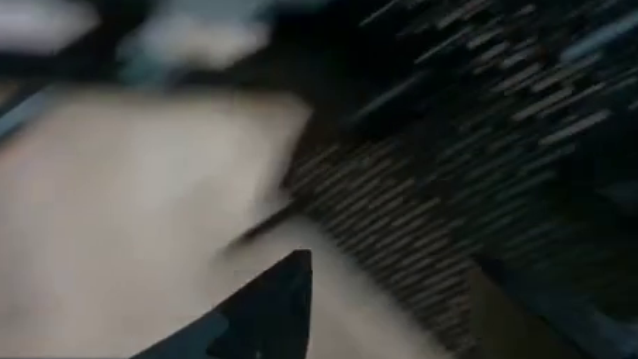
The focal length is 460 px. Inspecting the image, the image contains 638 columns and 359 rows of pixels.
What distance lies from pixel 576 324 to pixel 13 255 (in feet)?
1.35

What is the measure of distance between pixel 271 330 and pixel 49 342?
333 millimetres

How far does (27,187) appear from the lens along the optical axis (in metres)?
0.42

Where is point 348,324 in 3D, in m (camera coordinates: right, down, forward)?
(0.029, 0.138, 0.428)

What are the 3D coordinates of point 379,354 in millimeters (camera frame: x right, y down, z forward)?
(57, 162, 416)

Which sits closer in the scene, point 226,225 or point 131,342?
point 131,342

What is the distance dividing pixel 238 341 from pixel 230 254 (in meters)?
0.39

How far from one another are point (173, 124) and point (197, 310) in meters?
0.25

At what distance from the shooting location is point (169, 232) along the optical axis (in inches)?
17.14

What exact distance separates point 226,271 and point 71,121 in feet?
0.78

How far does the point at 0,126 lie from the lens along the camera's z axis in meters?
0.43

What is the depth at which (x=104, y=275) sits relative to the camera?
38.1cm

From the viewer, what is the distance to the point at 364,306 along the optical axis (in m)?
0.45

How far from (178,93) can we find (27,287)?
31.0 centimetres

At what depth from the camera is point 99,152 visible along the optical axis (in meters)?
0.48

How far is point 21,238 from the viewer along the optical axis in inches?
14.99

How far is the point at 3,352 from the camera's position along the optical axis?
1.038 feet

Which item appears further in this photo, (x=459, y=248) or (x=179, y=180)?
(x=179, y=180)

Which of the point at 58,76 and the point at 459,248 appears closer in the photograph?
the point at 459,248

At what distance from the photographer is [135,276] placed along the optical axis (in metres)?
0.39

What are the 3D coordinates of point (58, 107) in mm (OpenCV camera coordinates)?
(-277, -76, 502)
